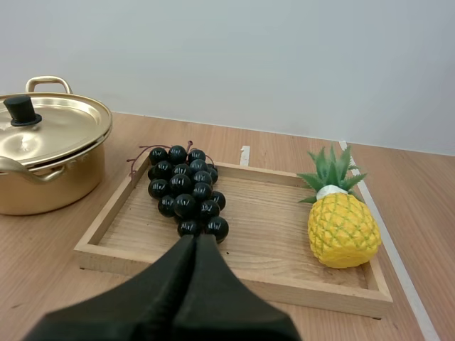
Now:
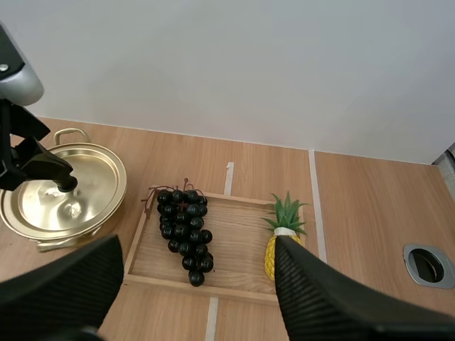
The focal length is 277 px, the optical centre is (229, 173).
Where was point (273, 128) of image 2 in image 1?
[296, 108]
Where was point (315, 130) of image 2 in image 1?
[347, 110]
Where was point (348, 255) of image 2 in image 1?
[427, 246]
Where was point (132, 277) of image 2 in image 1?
[94, 248]
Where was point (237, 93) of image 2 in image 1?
[256, 57]
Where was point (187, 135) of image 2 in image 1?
[193, 122]
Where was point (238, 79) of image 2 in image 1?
[258, 36]
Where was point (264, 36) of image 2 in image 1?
out of view
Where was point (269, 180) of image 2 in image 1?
[296, 164]
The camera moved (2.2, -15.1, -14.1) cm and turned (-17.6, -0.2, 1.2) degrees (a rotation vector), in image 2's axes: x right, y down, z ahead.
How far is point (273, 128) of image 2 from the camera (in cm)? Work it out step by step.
In image 1: (296, 108)
Lens distortion: small
Without the rotation = (296, 108) rotated by (17.6, 0.2, -1.2) degrees = (304, 6)
Disparity in y = 6 − 128 = -122 px
Pixels from centre = 6 − 173 = -167 px
Depth = (focal length × move down − pixels from centre × move ahead) ÷ disparity = (277 × (-15.1) − (-167) × (-14.1)) ÷ (-122) = (-4182.7 − 2354.7) ÷ (-122) = -6537.4 ÷ (-122) = 53.6 cm
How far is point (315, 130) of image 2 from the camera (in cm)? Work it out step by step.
In image 1: (347, 110)
Lens distortion: small
Without the rotation = (347, 110) rotated by (17.6, 0.2, -1.2) degrees = (361, 7)
Disparity in y = 7 − 130 = -123 px
Pixels from centre = 7 − 173 = -166 px
Depth = (focal length × move down − pixels from centre × move ahead) ÷ disparity = (277 × (-15.1) − (-166) × (-14.1)) ÷ (-123) = (-4182.7 − 2340.6) ÷ (-123) = -6523.3 ÷ (-123) = 53.0 cm
